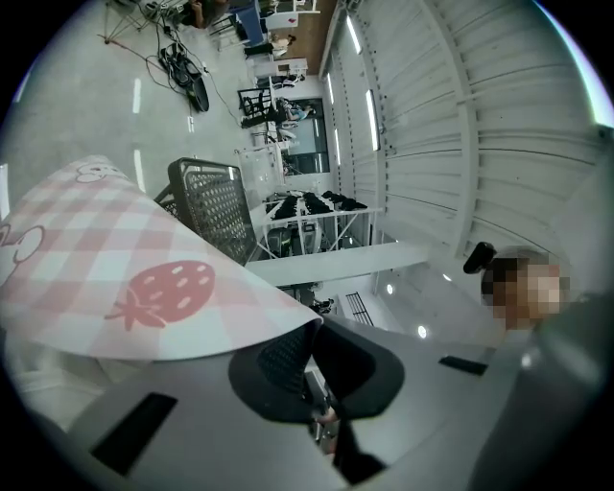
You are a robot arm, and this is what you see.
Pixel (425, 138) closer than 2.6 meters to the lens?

yep

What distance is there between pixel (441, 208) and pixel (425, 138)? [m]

0.95

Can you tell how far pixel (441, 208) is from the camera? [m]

1.41

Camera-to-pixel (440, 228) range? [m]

1.47

